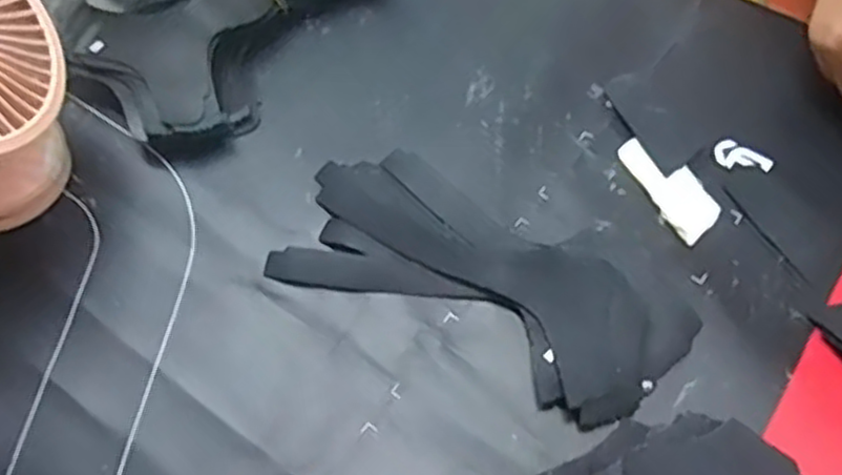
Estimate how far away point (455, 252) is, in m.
0.396
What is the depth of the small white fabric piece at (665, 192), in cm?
43.9
